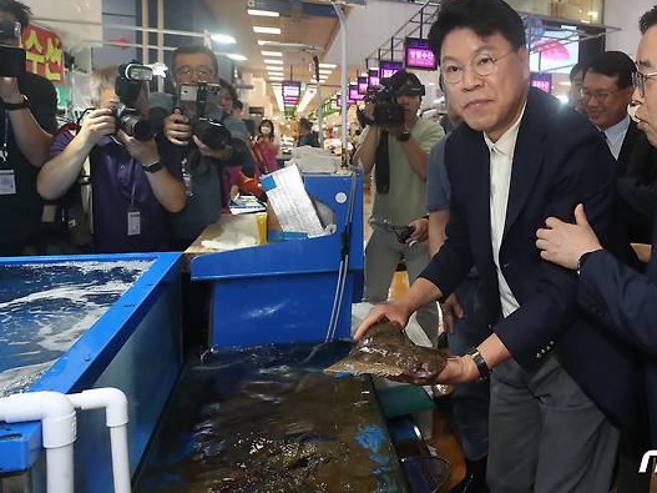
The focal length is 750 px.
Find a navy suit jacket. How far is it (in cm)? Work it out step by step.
Location: (532, 280)
Opposite edges: (530, 92), (612, 417)
Size in the image = √((612 − 530)² + (417 − 92)²) = 335 px
Actual size ≈ 64.3 cm
Distance from the camera = focal length × actual size / size in the image = 750 × 64.3 / 335 = 144.0 cm
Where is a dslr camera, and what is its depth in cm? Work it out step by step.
Location: (129, 100)
Opposite edges: (130, 63), (136, 139)
Size in the image = √((136 − 130)² + (139 − 63)²) = 76 px
Actual size ≈ 20.2 cm
Distance from the camera = focal length × actual size / size in the image = 750 × 20.2 / 76 = 199.3 cm
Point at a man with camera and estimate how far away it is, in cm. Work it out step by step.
Location: (398, 185)
Opposite edges: (398, 73), (433, 342)
Size in the image = √((433 − 398)² + (342 − 73)²) = 271 px
Actual size ≈ 107.3 cm
Distance from the camera = focal length × actual size / size in the image = 750 × 107.3 / 271 = 297.0 cm
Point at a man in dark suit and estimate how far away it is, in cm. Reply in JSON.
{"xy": [524, 288], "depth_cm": 146.9}
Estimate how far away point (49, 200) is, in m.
2.088
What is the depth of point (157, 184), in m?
2.041
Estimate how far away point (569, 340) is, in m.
1.446
